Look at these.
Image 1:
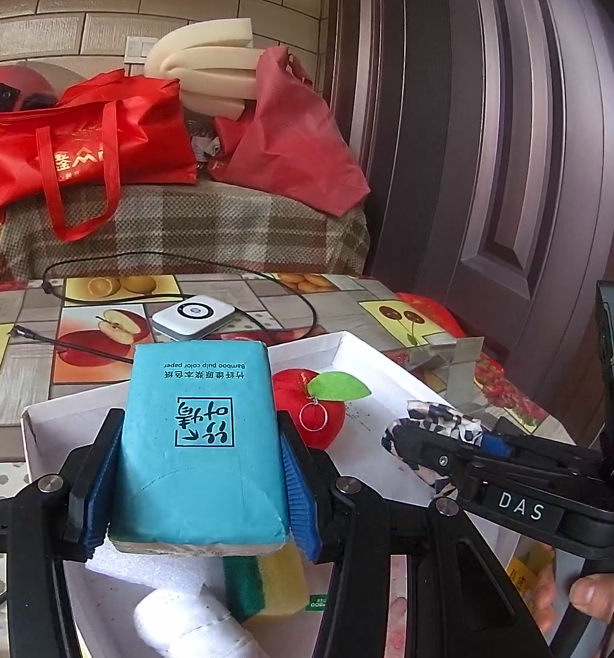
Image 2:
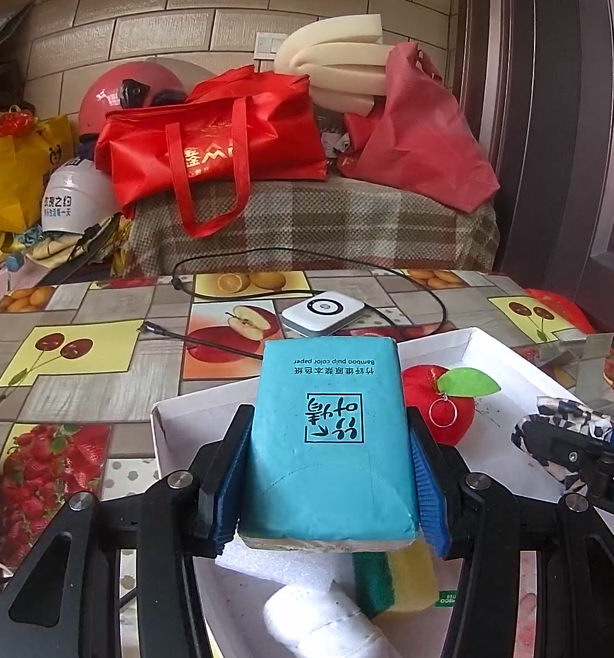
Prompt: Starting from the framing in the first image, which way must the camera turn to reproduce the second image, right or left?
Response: left

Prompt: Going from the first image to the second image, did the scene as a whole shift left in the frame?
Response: no

